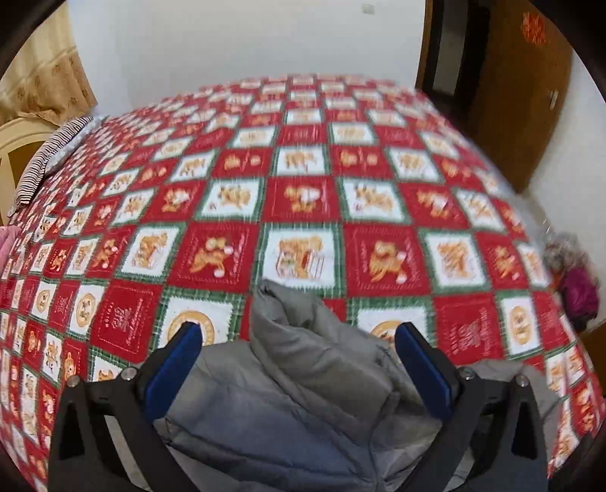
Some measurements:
Prompt: how far away is the jacket located at column 303, row 397 from the camera in this shot
Response: 15.7 centimeters

Prompt: Please compare pixel column 191, row 226 and pixel column 220, row 148 and say which is nearer to the camera.
Response: pixel column 191, row 226

Prompt: Is pixel column 345, row 240 more distant from the camera than 60 centimeters? (Y/N)
Response: N

